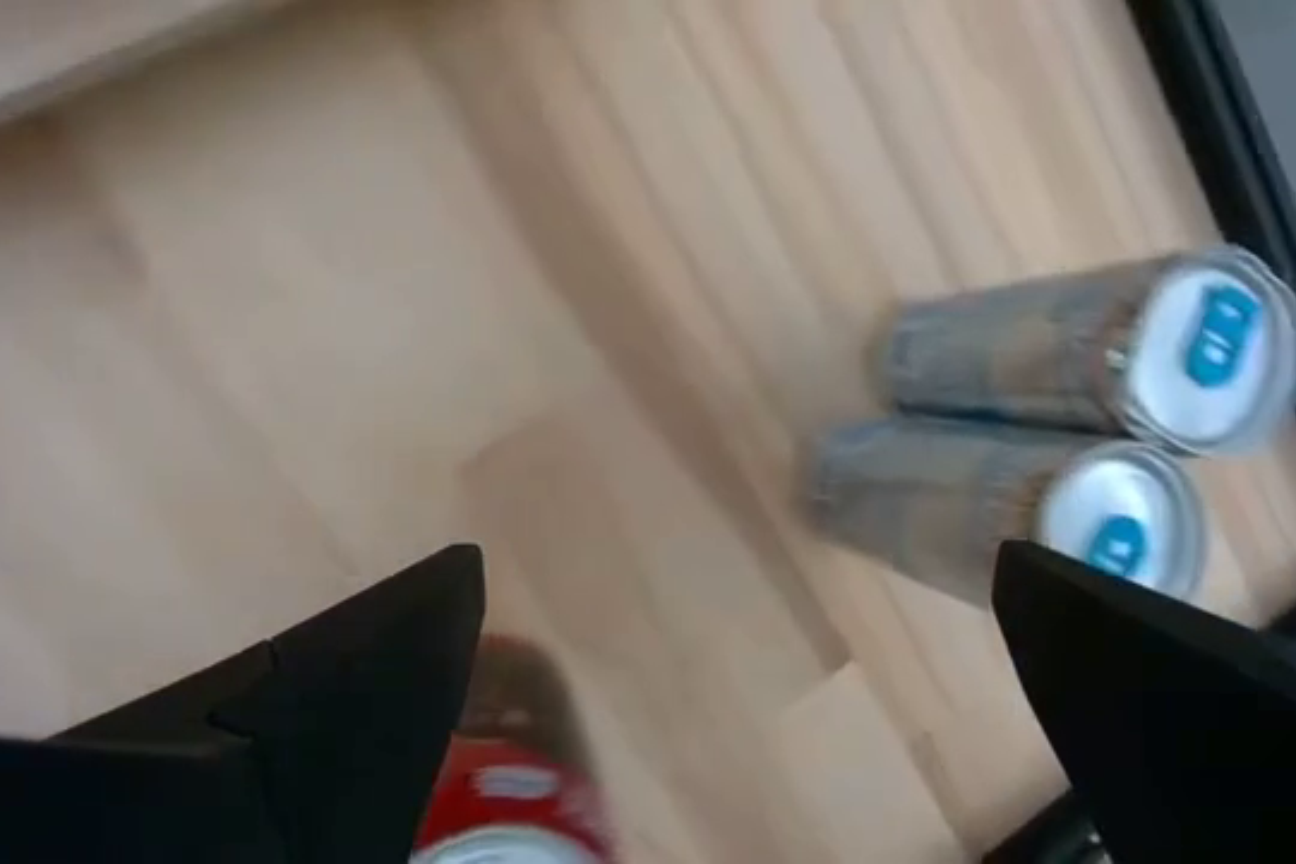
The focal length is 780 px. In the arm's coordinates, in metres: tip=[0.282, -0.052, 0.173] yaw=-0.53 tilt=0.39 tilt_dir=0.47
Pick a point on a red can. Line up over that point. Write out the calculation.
Red can: pixel (524, 735)
Spot straight below the gripper: (601, 468)
Offset right in the image ~ -0.030 m
Offset up in the image ~ -0.100 m
Image right, in the arm's axes = (cos(yaw), sin(yaw)) = (cos(-0.53), sin(-0.53)) = (0.863, -0.506)
Image up, in the arm's axes = (-sin(yaw), cos(yaw)) = (0.506, 0.863)
Move = offset right * image right + offset up * image up = -0.030 * (0.863, -0.506) + (-0.100) * (0.506, 0.863) = (-0.076, -0.071) m
Goal = tip + move = (0.282, -0.052) + (-0.076, -0.071) = (0.206, -0.123) m
Length of the move = sqrt((-0.076)**2 + (-0.071)**2) = 0.104 m
Lined up already (within 0.02 m)? 0.104 >= 0.02, so no
